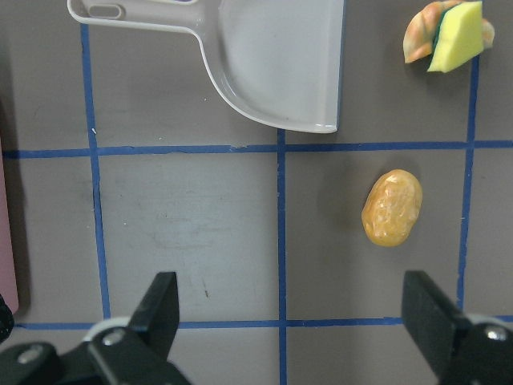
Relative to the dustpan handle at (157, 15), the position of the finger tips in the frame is lower.
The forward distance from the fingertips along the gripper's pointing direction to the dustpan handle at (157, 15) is 284 millimetres.
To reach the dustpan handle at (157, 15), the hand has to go left.
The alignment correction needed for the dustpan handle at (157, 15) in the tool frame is 132 millimetres left and 173 millimetres up.
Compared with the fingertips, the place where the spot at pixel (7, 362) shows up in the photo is lower.
